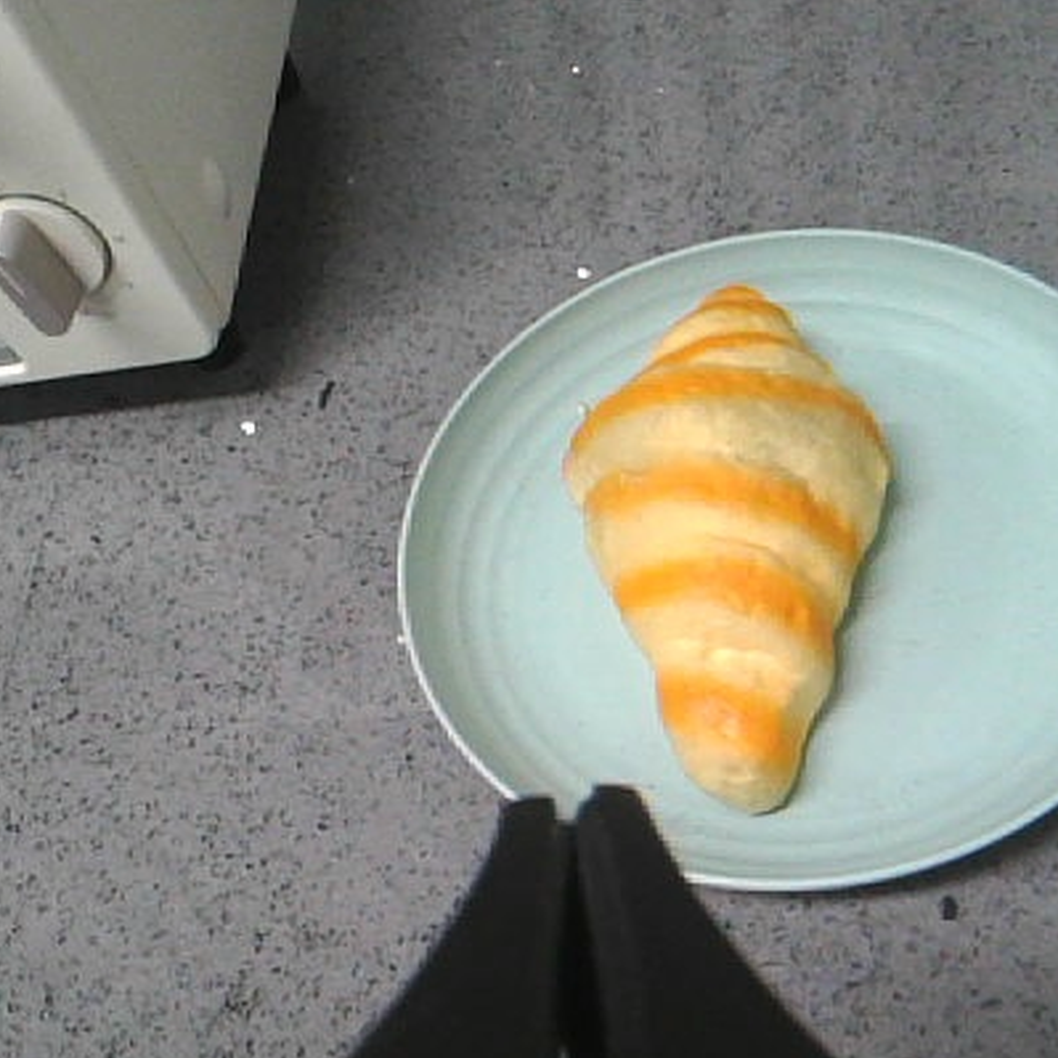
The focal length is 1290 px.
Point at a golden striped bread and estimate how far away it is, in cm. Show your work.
Position in the image: (727, 478)
Edge pixels: (618, 603), (884, 490)
Apparent size = sqrt((884 - 618)**2 + (603 - 490)**2) = 289 px
True size ~ 7.4 cm
Distance = focal length * true size / apparent size = 1290 * 7.4 / 289 = 33.0 cm
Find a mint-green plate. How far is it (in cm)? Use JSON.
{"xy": [1030, 597], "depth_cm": 32.8}
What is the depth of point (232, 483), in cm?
41.3
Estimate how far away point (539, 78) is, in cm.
50.6
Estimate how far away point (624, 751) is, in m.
0.327
